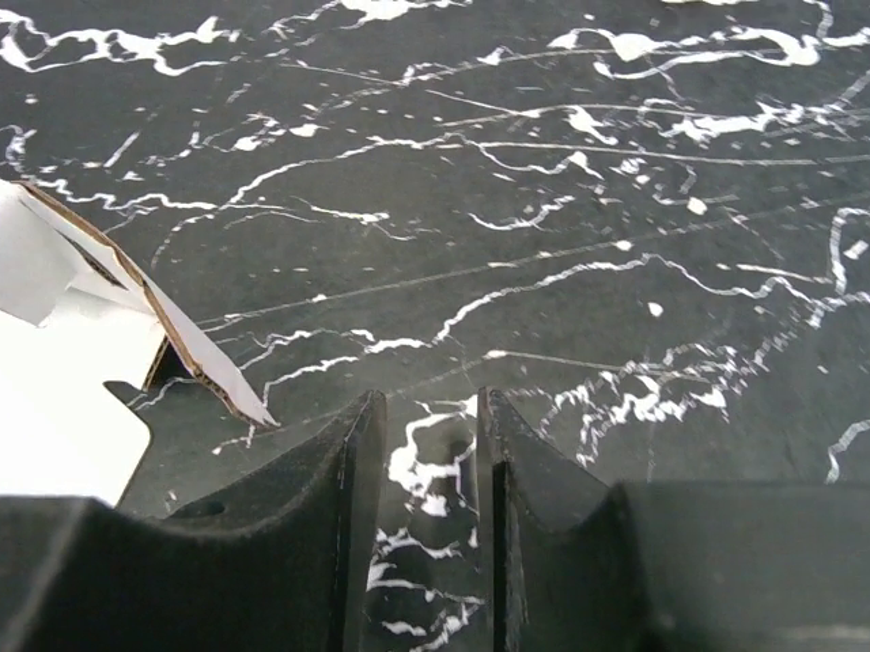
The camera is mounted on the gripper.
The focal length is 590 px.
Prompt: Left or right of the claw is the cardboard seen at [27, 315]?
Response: Left.

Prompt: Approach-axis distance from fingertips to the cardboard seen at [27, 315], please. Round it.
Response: Around 1 cm.

